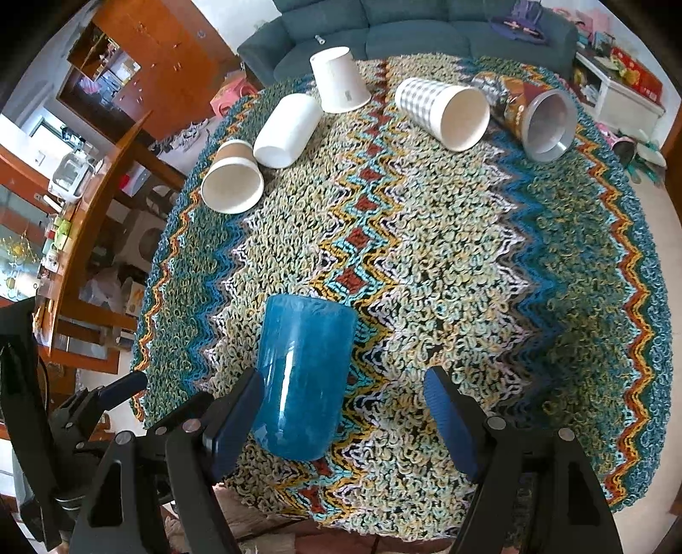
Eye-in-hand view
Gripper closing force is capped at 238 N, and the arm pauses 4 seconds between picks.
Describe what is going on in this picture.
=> A gripper with two dark jaws reaches over a zigzag-patterned woven covering, with a blue cup near its left jaw. Several other cups, some white and some patterned, lie or stand toward the far side. Behind them is a home interior with a sofa, wooden furniture and assorted clutter.
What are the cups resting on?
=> A multicoloured zigzag-patterned woven cloth or rug
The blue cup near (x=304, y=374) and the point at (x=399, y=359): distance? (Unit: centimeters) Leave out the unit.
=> 7.4
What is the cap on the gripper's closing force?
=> 238 N
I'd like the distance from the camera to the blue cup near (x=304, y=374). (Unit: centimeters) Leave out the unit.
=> 14.1
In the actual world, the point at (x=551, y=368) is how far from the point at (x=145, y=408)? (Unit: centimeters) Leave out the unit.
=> 44.0
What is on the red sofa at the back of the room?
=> The sofa is dark bluish-green rather than red, and a purple item is on its right side.
